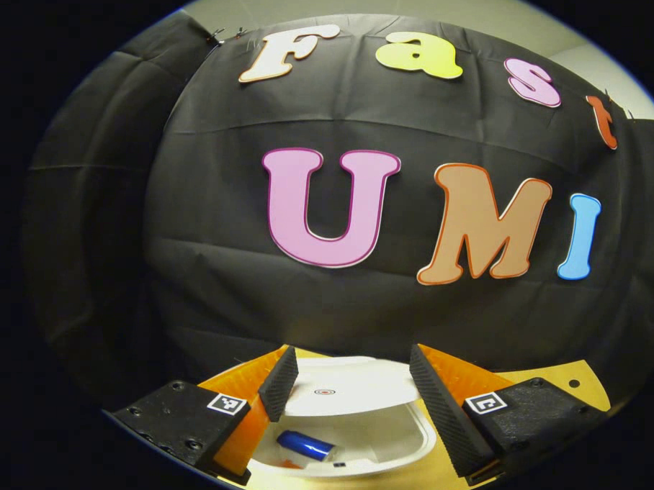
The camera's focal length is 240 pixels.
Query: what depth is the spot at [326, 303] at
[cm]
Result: 54.6
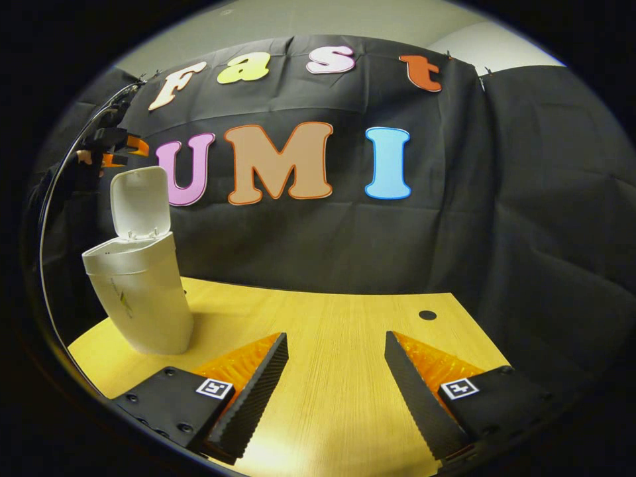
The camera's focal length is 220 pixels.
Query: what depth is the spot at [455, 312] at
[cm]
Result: 49.8
